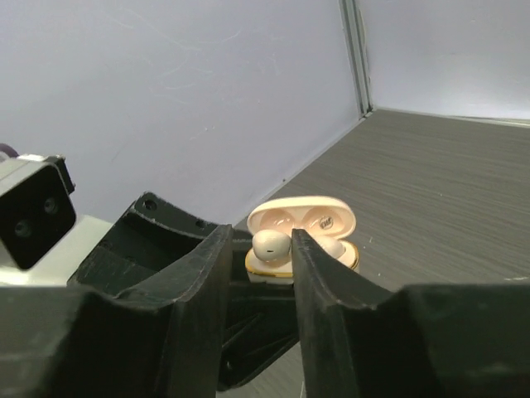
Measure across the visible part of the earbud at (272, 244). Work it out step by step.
True span ≈ 1.4 cm
Endpoints: (272, 230), (272, 260)
Apparent span = 260 - 230 = 30 px
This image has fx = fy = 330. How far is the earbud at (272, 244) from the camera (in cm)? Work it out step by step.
Distance = focal length × true span / apparent span = 330 × 1.4 / 30 = 15.4 cm
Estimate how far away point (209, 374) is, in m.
0.101
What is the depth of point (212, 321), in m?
0.105
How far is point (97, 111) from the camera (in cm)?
49.7
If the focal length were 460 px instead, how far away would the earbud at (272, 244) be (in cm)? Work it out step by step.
Distance = focal length × true span / apparent span = 460 × 1.4 / 30 = 21.5 cm
